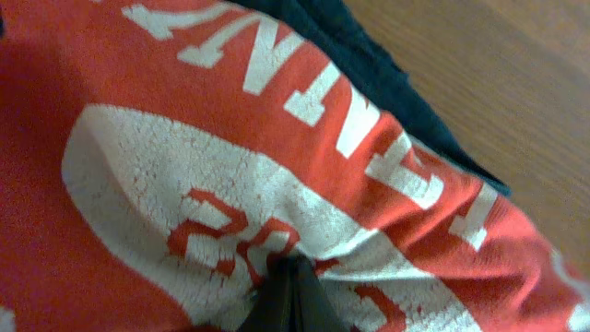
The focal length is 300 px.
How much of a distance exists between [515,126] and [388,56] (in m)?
0.12

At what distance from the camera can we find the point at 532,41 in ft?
0.76

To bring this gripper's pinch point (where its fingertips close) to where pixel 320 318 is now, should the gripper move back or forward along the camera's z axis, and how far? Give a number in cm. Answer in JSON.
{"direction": "back", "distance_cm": 3.6}

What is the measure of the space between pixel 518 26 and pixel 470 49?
0.05 meters

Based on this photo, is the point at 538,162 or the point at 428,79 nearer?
the point at 428,79

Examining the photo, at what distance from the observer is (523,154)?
0.22m

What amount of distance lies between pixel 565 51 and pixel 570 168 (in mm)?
95

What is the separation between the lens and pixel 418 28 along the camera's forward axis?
0.679 ft

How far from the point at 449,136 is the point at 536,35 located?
131 mm

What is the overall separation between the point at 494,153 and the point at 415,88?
0.08 meters

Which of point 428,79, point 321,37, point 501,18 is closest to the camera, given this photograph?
point 321,37

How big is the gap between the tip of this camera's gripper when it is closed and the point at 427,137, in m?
0.14

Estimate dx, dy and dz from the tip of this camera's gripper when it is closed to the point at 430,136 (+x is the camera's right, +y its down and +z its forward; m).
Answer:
(0.086, -0.052, 0.094)

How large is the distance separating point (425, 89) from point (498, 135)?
68mm

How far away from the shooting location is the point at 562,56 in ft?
0.79

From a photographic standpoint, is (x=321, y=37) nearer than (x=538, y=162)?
Yes

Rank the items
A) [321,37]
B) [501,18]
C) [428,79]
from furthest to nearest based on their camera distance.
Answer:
1. [501,18]
2. [428,79]
3. [321,37]

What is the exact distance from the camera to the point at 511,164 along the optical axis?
219 millimetres

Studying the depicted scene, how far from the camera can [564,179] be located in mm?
232

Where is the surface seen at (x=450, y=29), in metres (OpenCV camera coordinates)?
(0.111, -0.099, 0.214)

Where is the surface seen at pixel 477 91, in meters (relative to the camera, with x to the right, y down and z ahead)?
(0.132, -0.054, 0.216)

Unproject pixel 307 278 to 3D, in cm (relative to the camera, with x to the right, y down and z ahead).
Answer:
(0.3, 2.9, 7.7)

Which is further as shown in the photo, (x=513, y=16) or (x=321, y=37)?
(x=513, y=16)

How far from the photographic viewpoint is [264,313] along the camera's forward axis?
0.06 meters

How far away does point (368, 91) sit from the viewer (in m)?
0.18

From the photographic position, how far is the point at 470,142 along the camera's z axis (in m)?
0.21
